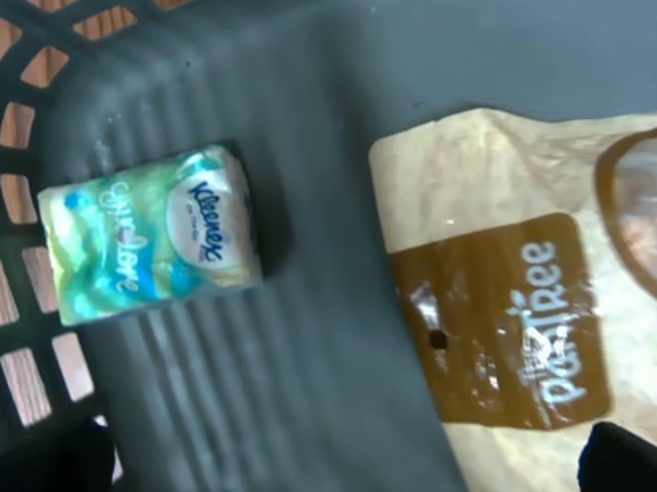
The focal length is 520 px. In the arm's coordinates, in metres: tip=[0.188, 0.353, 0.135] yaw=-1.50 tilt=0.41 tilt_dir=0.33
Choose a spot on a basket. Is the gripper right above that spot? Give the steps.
Basket: pixel (118, 89)
Going straight down, the gripper lands at: (370, 333)
Gap right in the picture ≈ -0.105 m
Gap up in the picture ≈ 0.099 m
Picture right, in the arm's axes = (cos(yaw), sin(yaw)) = (cos(-1.50), sin(-1.50)) = (0.071, -0.997)
Picture up, in the arm's axes = (-sin(yaw), cos(yaw)) = (0.997, 0.071)
Move = gap right · picture right + gap up · picture up = -0.105 · (0.071, -0.997) + 0.099 · (0.997, 0.071) = (0.091, 0.112) m
Goal = tip + move = (0.188, 0.353) + (0.091, 0.112) = (0.279, 0.465) m
Length of the move = √(0.091² + 0.112²) = 0.144 m
Lined up (within 0.02 m)? 0.144 ≥ 0.02, so no
